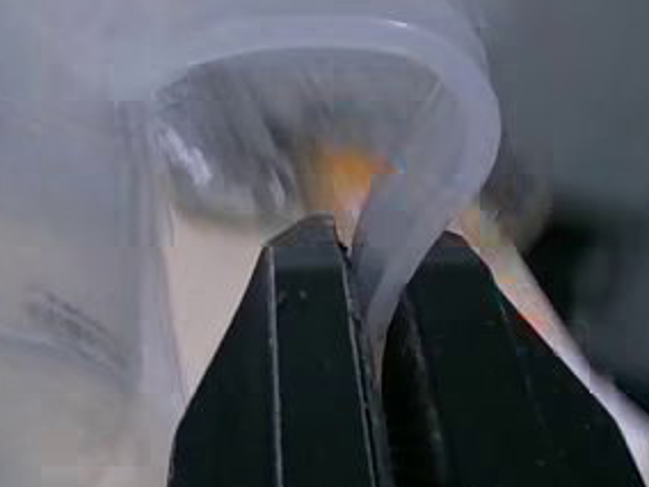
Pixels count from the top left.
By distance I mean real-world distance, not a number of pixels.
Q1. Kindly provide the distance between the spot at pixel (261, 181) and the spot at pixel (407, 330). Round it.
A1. Around 39 cm

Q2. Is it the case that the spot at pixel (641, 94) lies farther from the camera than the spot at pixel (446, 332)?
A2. Yes

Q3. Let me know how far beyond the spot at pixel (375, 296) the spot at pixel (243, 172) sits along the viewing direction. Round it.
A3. Around 37 cm

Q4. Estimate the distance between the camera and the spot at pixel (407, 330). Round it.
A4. Around 7 cm

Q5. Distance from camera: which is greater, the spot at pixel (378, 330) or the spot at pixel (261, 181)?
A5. The spot at pixel (261, 181)

